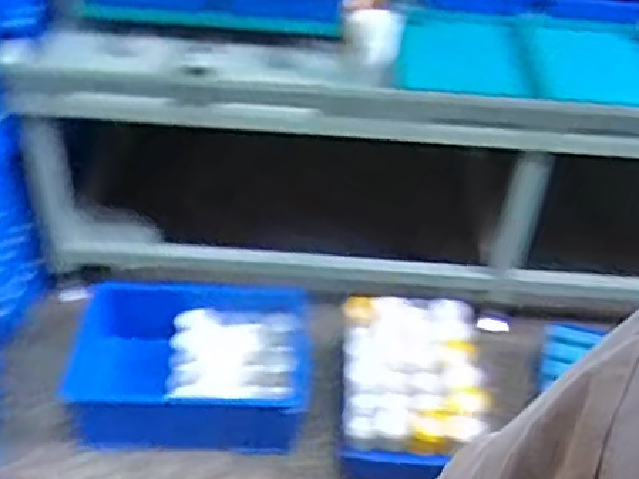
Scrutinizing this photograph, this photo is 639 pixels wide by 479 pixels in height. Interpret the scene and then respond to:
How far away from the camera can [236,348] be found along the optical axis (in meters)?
1.750

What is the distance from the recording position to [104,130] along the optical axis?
173.0 centimetres

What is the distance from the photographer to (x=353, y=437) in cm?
157.6

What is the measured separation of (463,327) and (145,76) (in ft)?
2.688

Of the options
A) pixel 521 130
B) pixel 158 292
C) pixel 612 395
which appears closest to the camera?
pixel 612 395

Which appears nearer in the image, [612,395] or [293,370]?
[612,395]

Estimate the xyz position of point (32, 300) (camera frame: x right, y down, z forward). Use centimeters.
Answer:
(-64.8, 13.9, 183.1)

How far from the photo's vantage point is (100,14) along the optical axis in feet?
5.906

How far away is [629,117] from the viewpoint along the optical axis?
158.6 centimetres

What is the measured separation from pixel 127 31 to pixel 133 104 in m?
0.227

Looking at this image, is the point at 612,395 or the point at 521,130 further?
the point at 521,130

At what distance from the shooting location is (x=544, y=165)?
1.716 m

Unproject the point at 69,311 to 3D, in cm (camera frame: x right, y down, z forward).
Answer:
(-58.2, 16.9, 188.5)

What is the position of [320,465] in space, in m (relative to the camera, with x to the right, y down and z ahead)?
(0.003, 0.444, 1.583)

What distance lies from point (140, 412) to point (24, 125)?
0.620 m

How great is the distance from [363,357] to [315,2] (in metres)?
0.785

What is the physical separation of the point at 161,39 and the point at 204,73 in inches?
8.46

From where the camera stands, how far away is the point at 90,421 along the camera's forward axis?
159.1 centimetres

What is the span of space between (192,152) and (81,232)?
0.320 metres

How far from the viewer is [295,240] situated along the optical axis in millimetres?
2057

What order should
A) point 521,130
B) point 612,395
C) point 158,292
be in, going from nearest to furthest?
point 612,395, point 521,130, point 158,292

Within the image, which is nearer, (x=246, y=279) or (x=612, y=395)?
(x=612, y=395)

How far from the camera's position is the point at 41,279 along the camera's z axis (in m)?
1.847
